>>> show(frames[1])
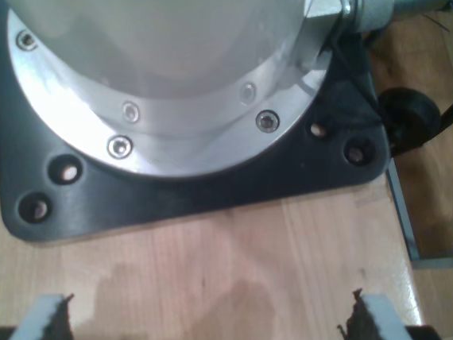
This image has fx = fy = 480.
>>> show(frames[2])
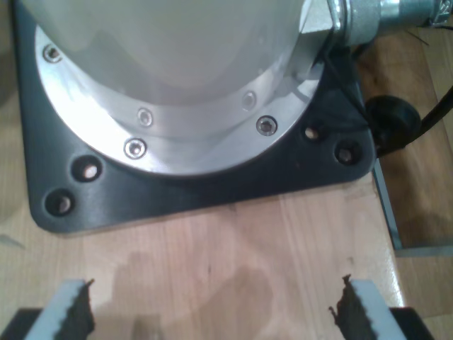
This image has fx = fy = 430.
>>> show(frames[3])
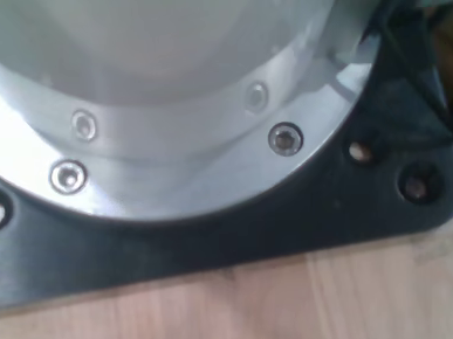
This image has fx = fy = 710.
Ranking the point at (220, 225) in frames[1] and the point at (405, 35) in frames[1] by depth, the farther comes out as the point at (405, 35) in frames[1].
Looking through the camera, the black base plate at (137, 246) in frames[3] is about 179 mm away.
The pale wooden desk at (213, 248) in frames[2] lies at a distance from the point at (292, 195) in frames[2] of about 41 mm.
